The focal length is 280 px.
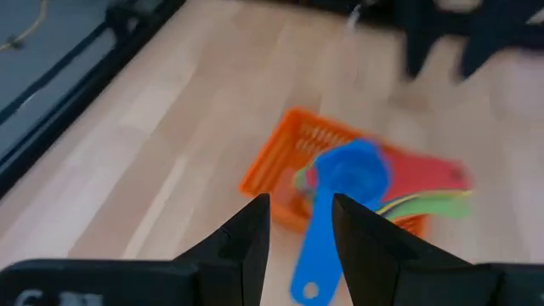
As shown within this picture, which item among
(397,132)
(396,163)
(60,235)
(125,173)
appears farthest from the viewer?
(397,132)

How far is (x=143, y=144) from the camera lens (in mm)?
325

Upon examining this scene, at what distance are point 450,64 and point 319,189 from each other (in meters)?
0.38

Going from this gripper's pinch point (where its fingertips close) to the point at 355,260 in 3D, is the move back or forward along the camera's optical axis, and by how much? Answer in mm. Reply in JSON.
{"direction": "back", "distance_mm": 28}

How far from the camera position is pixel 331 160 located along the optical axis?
23.0 centimetres

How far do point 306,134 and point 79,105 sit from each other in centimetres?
28.6

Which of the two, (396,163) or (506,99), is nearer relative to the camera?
(396,163)

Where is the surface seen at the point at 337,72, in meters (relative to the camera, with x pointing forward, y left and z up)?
(0.418, -0.095, 0.127)

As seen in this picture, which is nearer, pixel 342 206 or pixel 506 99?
pixel 342 206

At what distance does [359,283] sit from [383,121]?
0.32 metres

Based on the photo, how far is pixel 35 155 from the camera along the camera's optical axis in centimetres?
30.0

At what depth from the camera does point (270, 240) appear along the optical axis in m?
0.27

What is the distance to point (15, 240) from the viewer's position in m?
0.25

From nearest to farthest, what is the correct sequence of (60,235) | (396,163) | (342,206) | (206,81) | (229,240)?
1. (229,240)
2. (342,206)
3. (396,163)
4. (60,235)
5. (206,81)

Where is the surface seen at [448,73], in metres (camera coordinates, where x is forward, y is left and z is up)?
(0.431, -0.275, 0.130)

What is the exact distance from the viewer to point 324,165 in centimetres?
22.8

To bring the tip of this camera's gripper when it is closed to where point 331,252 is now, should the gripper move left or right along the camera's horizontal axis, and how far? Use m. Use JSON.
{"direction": "right", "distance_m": 0.032}

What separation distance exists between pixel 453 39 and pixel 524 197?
31.2cm

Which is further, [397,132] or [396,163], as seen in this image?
[397,132]

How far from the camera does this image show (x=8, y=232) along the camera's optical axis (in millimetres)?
258

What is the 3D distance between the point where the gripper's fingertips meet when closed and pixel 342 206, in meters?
0.02

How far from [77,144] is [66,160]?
0.073ft

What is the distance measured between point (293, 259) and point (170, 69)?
0.32m

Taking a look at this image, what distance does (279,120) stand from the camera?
0.36 metres

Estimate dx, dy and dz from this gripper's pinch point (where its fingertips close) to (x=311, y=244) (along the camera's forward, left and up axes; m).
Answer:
(0.092, -0.017, -0.046)

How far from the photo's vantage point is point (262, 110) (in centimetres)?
36.6

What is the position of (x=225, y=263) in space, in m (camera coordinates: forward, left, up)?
(0.056, 0.010, -0.022)
